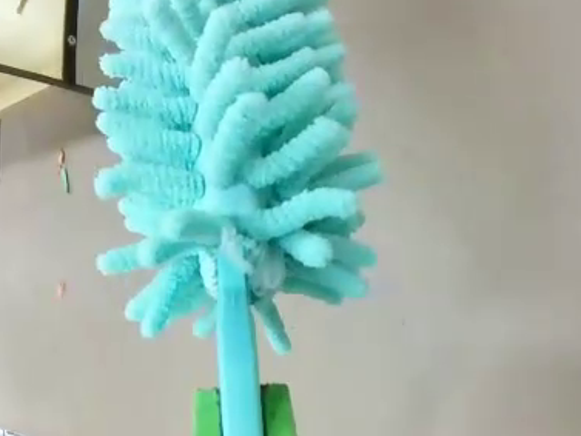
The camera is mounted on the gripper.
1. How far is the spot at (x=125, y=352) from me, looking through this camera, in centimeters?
~70.3 centimeters
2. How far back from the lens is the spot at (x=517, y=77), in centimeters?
~41.4 centimeters
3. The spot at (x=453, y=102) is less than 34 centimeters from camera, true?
no
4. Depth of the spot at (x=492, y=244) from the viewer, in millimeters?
~424 millimeters
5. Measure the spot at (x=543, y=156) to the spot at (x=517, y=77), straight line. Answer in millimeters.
~65 millimeters
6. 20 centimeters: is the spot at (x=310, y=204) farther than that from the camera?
no
